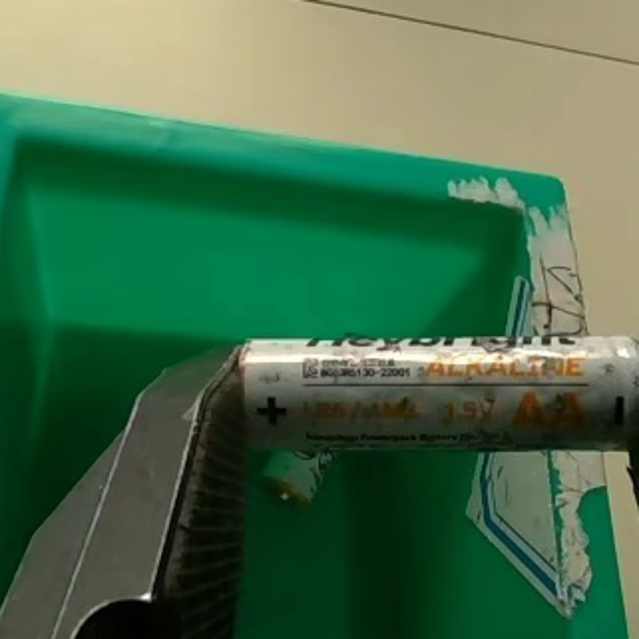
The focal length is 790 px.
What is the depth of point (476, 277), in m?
0.172
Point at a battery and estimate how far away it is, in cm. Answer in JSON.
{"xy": [444, 395], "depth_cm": 9.4}
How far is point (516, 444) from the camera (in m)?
0.096
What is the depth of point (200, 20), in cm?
27.1
